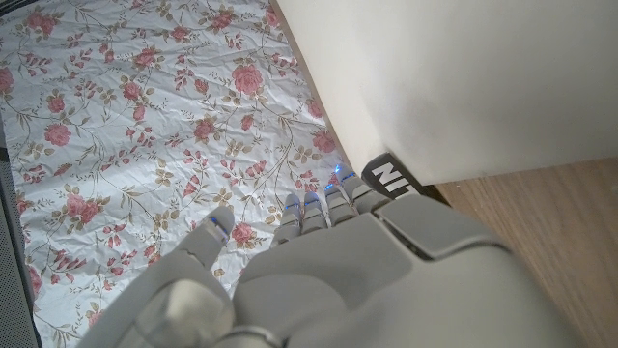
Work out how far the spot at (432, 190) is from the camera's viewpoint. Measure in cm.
Seen from the camera, the spot at (432, 190) lies at a depth of 21.5 cm.
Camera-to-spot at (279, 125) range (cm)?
Looking through the camera, the spot at (279, 125) is about 58.6 cm away.
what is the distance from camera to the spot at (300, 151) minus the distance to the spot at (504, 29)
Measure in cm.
The depth offset of the spot at (300, 151) relative to the spot at (504, 29) is 46.2 cm.
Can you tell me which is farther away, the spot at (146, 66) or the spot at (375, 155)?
Between the spot at (375, 155) and the spot at (146, 66), the one that lies farther from the camera is the spot at (146, 66).
